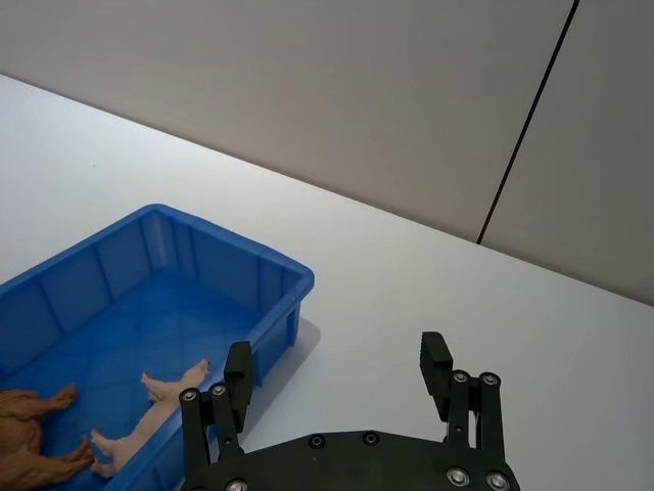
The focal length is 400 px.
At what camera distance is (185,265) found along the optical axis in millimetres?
380

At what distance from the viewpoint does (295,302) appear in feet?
0.958

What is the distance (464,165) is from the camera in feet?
1.514

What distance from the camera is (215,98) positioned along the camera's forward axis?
583 millimetres

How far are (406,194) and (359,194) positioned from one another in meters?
0.065

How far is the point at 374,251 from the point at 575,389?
228 millimetres

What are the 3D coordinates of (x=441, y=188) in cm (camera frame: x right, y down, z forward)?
(14.2, -7.0, 48.9)

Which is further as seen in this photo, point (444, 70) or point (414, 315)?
point (444, 70)

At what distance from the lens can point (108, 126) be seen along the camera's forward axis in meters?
0.620

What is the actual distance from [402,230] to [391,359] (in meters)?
0.187

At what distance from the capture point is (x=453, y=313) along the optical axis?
1.297 ft

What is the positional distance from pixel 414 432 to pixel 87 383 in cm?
24.5

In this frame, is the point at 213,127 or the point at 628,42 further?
the point at 213,127

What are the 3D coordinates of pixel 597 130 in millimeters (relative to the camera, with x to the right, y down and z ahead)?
(261, -111, 381)

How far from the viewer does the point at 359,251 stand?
453 millimetres

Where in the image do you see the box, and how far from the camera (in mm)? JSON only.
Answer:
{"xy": [277, 268], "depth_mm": 320}

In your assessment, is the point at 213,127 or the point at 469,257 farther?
the point at 213,127

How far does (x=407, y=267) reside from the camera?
439 millimetres
